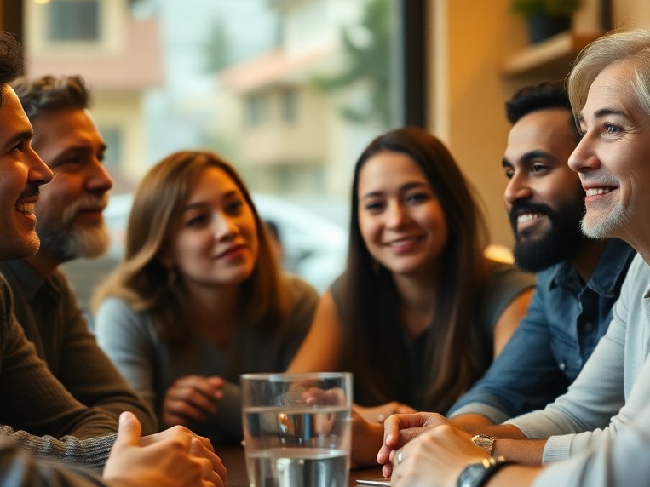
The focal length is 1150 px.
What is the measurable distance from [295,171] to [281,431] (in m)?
3.86

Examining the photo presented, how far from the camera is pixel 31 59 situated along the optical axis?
4753mm

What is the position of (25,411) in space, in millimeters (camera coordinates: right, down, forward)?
(-534, 300, 2051)

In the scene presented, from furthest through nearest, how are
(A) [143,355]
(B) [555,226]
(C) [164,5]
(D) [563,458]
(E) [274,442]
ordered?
(C) [164,5] > (A) [143,355] > (B) [555,226] > (D) [563,458] > (E) [274,442]

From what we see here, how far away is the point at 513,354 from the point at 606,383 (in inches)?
18.2

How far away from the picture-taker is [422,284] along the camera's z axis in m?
2.92

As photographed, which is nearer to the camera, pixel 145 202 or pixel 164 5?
pixel 145 202

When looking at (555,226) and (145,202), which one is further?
(145,202)

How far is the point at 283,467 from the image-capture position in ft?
3.99

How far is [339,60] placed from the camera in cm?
502

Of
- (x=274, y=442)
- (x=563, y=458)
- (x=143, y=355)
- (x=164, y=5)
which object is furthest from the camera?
(x=164, y=5)

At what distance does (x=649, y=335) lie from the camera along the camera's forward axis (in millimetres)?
1741

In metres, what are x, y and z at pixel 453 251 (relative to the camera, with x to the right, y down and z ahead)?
(0.32, 0.02, 2.88)

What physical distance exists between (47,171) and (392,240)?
105 centimetres

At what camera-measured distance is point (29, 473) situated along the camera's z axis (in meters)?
0.97

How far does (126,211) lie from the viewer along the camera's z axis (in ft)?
15.8

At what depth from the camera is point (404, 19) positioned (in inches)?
193

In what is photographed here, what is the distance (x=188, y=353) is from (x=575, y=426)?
1.25 m

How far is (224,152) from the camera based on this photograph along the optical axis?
197 inches

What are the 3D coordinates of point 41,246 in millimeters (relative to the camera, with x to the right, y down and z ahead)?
(-623, 7, 2524)

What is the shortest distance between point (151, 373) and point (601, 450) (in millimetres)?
1980

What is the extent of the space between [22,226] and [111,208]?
9.96 ft

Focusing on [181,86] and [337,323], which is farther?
[181,86]
